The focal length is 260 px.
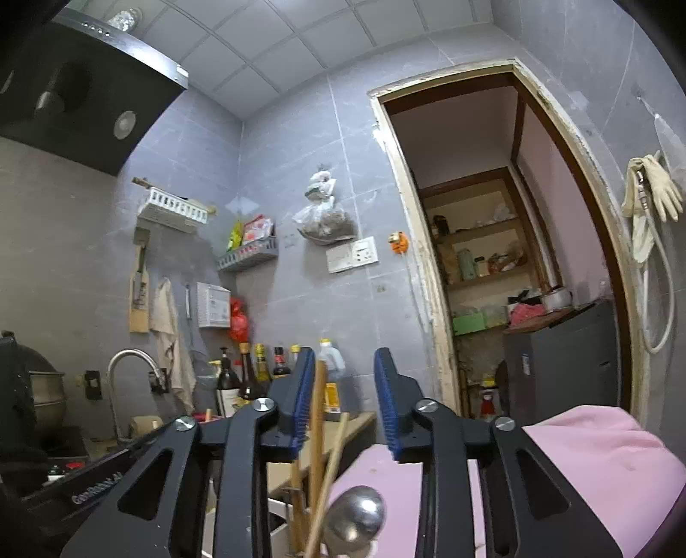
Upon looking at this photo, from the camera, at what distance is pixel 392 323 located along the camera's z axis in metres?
0.78

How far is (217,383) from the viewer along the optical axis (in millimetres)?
784

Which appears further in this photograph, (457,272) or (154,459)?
(457,272)

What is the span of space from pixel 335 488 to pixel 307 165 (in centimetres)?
108.3

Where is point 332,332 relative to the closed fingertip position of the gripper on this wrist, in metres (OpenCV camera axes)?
(-0.029, 0.112, 0.730)

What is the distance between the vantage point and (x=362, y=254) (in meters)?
0.84

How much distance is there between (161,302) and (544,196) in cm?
212.0

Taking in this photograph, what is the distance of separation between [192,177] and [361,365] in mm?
1021

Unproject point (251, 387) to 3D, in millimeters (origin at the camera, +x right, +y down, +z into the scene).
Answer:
(-273, 312, 741)

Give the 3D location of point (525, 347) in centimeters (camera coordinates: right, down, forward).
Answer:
(81.2, 26.7, 92.9)

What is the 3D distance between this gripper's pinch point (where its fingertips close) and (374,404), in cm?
72.0

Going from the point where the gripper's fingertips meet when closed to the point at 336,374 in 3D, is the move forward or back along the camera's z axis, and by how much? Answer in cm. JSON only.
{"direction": "forward", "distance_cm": 60.8}

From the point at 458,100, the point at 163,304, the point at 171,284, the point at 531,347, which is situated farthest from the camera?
the point at 458,100

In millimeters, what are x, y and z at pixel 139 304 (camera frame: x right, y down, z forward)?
(-630, 57, 648)

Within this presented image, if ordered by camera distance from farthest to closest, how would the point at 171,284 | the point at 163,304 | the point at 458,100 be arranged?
1. the point at 458,100
2. the point at 171,284
3. the point at 163,304

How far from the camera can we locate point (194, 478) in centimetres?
5.5

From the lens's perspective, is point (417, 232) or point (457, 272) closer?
point (417, 232)

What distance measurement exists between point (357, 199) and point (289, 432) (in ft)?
2.92

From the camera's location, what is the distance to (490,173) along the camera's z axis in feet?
5.87

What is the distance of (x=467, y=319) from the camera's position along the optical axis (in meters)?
1.73

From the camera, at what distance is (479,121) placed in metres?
1.46

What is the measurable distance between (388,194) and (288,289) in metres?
0.49

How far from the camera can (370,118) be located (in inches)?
36.19

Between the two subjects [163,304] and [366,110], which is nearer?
[163,304]

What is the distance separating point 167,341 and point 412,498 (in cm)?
77.3

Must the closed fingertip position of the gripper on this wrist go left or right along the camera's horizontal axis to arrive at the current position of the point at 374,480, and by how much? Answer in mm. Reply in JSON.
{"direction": "right", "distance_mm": 51}

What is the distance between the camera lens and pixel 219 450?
6.7 centimetres
